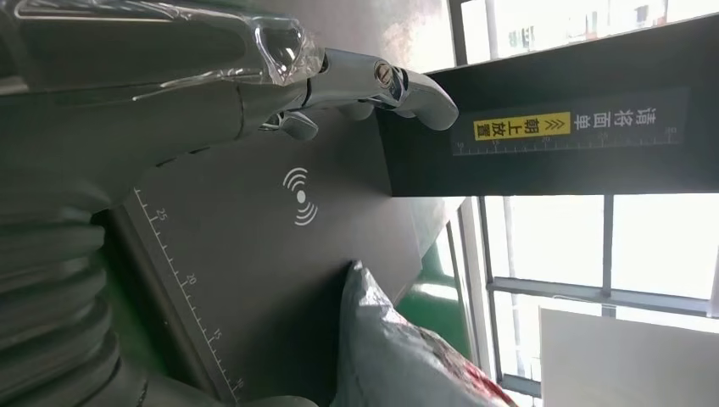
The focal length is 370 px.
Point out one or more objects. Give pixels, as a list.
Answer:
- plate (255, 238)

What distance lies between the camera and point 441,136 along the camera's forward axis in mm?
369

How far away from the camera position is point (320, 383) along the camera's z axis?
0.32 metres

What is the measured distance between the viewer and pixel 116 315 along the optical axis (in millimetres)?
207
